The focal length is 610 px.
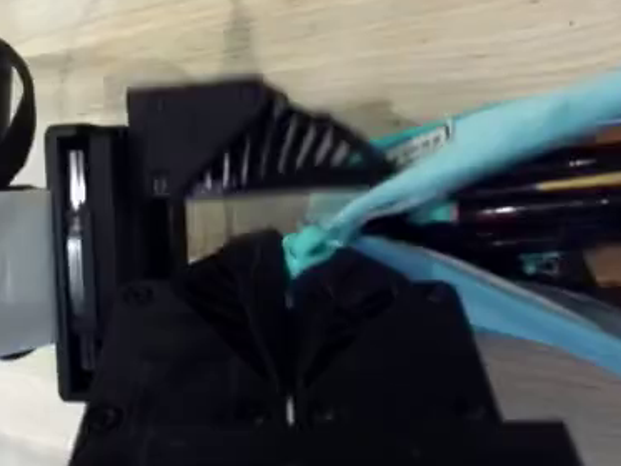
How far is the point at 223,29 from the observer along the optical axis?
0.350 m

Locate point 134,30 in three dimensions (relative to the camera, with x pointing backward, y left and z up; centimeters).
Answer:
(-38.1, 11.3, 13.0)

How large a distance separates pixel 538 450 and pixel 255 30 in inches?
11.43

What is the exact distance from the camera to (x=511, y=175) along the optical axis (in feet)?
0.777

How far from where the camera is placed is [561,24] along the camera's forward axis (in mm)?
270

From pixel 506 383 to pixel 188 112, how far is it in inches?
7.35

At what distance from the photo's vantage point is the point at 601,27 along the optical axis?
26.4 cm

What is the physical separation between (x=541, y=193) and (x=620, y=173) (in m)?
0.027

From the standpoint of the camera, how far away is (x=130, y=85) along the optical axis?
38.3cm

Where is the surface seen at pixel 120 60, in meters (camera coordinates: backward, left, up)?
(-0.387, 0.124, 0.112)

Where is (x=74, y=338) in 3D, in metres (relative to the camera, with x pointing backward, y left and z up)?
(-0.216, 0.085, -0.038)

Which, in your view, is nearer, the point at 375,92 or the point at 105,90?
the point at 375,92

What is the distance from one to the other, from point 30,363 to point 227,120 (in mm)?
299

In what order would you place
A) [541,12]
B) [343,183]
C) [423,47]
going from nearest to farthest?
[343,183], [541,12], [423,47]

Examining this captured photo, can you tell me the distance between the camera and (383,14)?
1.007ft

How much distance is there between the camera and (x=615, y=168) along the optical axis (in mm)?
224

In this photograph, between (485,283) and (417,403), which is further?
(485,283)

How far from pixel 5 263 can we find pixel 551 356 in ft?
0.739

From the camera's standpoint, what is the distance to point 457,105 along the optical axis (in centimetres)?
29.1

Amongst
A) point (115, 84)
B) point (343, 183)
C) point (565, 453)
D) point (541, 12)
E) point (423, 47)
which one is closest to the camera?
point (565, 453)

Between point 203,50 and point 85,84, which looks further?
point 85,84

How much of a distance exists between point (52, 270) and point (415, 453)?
0.160 metres

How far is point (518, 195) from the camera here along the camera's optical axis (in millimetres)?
236
